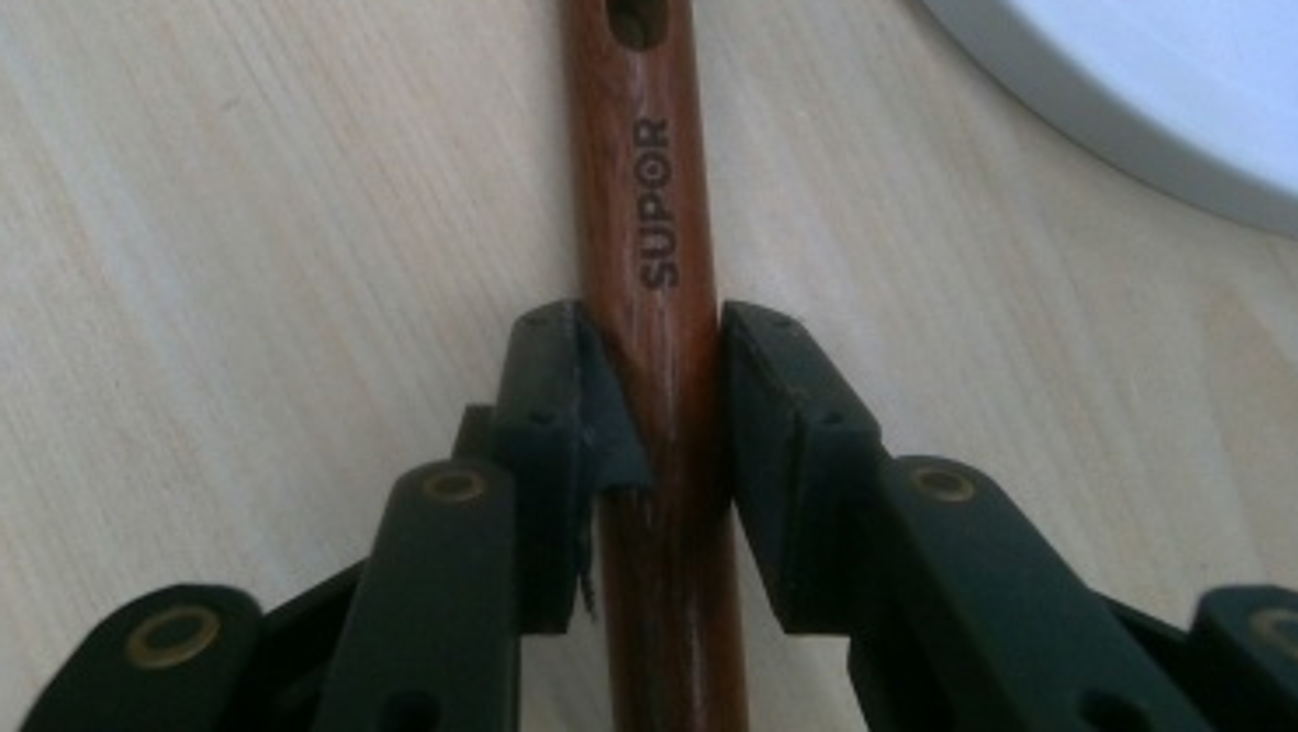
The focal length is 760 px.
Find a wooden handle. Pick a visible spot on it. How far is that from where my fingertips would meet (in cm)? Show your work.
Where the fingertips would meet: at (639, 370), depth ≈ 11.2 cm
Wooden handle: at (676, 271), depth ≈ 8.4 cm
Forward = object depth - fingertip depth = 8.4 - 11.2 = -2.8 cm
Right of the fingertips ≈ 0.2 cm
Down from the fingertips ≈ -1.3 cm
Total distance = √(forward² + right² + down²) = √((-2.8)² + 0.2² + (-1.3)²) = 3.1 cm
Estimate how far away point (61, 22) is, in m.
0.11
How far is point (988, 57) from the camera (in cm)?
11.3
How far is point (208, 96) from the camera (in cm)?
10.9
